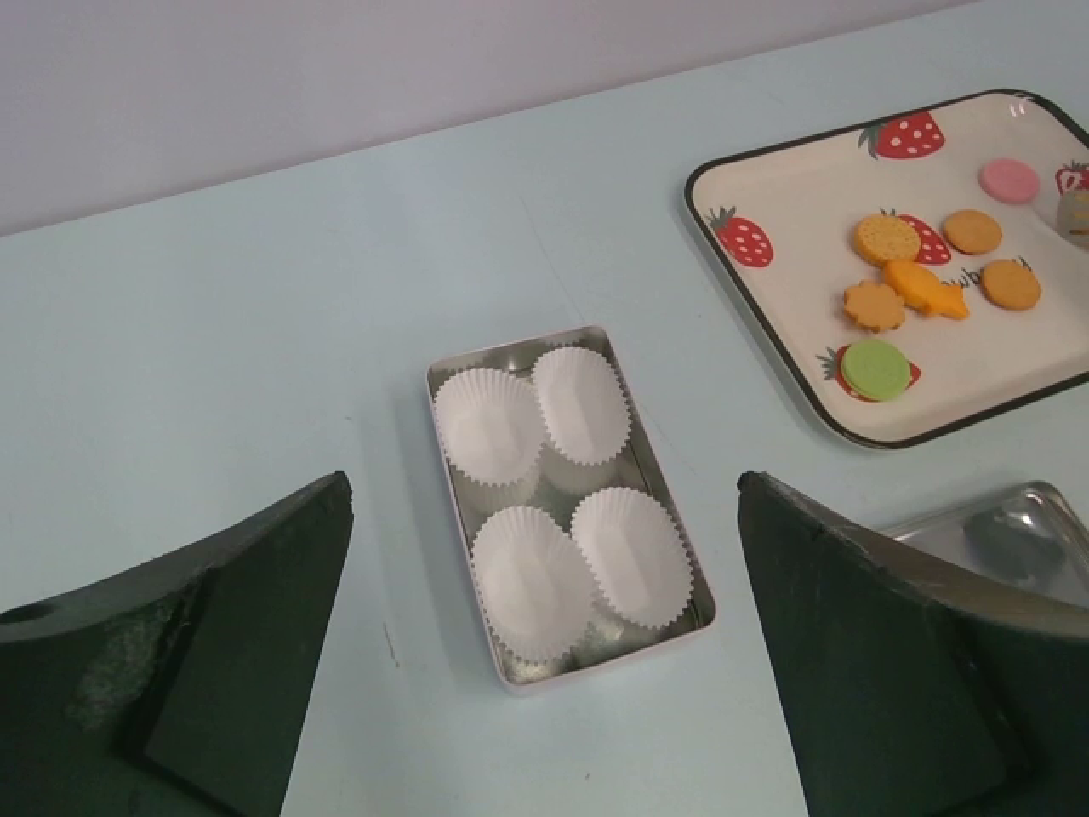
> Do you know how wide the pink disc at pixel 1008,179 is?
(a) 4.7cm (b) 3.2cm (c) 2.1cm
a
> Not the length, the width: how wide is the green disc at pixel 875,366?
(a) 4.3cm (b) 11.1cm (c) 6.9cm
a
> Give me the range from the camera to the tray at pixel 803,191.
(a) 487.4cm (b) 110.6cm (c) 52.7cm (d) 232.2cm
c
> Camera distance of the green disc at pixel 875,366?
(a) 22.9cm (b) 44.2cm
b
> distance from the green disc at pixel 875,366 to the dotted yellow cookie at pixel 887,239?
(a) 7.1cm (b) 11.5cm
b
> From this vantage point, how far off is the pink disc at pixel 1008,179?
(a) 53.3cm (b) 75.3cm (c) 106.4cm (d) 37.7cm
a
